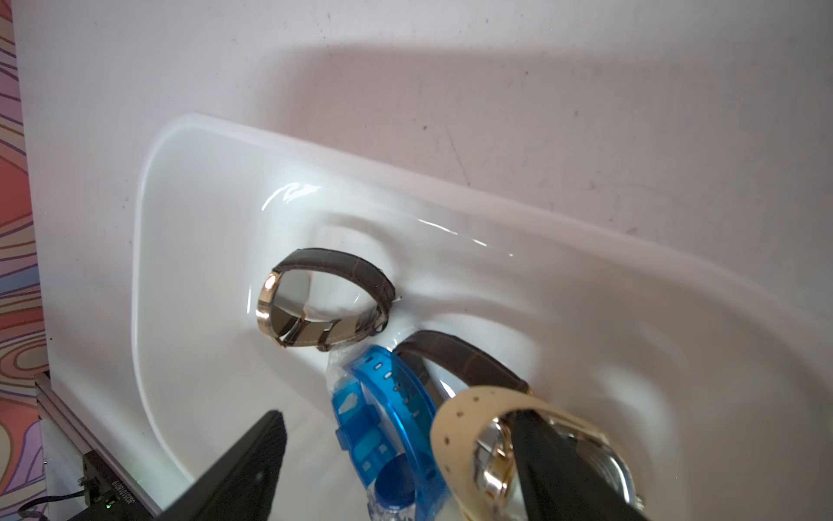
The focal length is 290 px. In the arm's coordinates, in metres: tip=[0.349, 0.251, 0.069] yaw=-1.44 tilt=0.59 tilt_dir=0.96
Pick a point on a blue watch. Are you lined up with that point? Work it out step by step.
Blue watch: at (380, 373)
Spot straight below the gripper: (457, 361)
Offset right in the image ≈ -0.026 m
Offset up in the image ≈ 0.001 m
Image right, in the arm's axes = (cos(yaw), sin(yaw)) = (cos(-1.44), sin(-1.44)) = (0.130, -0.991)
Image up, in the arm's axes = (-sin(yaw), cos(yaw)) = (0.991, 0.130)
Move = offset right × image right + offset up × image up = -0.026 × (0.130, -0.991) + 0.001 × (0.991, 0.130) = (-0.002, 0.026) m
New position = tip + move = (0.349, 0.251) + (-0.002, 0.026) = (0.347, 0.277) m
Length of the move = √((-0.002)² + 0.026²) = 0.026 m
Lined up (within 0.02 m)? 0.026 ≥ 0.02, so no
